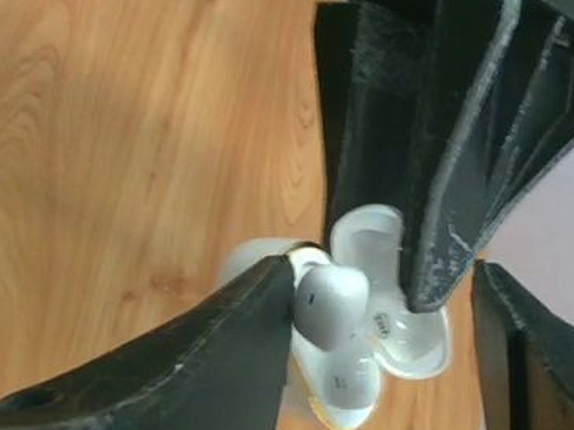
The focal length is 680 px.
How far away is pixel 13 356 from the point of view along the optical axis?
364 millimetres

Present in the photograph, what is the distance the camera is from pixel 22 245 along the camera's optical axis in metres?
0.38

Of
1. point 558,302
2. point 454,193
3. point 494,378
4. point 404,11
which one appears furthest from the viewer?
point 558,302

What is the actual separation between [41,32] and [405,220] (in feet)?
1.01

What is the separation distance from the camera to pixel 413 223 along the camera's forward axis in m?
0.16

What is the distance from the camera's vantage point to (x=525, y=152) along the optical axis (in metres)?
0.17

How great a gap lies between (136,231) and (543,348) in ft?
1.19

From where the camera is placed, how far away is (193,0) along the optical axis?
49.1 centimetres

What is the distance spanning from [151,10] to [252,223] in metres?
0.16

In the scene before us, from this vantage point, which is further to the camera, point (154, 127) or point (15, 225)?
point (154, 127)

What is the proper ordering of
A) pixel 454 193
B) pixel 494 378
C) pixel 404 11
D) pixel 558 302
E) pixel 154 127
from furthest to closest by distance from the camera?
pixel 558 302 > pixel 154 127 > pixel 404 11 > pixel 454 193 > pixel 494 378

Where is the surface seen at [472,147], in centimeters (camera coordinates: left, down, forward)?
(-4.4, -1.6, 15.5)

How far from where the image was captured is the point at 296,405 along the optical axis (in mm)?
174

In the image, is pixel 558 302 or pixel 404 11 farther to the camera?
pixel 558 302

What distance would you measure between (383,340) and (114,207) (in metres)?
0.28

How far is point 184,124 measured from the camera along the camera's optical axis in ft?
1.53

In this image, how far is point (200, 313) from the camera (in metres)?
0.11

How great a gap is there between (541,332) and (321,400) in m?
0.08

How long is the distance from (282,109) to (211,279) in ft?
0.51

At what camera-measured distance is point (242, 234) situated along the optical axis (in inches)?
19.32

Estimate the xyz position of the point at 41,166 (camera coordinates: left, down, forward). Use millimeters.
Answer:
(128, -26, 390)

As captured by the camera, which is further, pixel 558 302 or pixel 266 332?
pixel 558 302

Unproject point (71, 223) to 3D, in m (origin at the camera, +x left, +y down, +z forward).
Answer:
(0.115, 0.004, 0.398)
